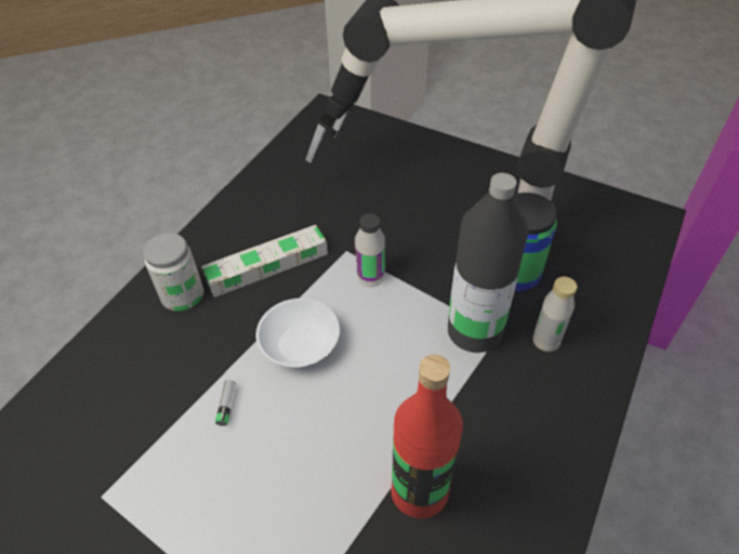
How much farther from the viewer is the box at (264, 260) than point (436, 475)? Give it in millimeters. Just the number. 341
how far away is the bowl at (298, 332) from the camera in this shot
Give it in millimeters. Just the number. 1009
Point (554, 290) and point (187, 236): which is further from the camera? point (187, 236)
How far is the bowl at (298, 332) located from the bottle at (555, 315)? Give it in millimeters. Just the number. 391
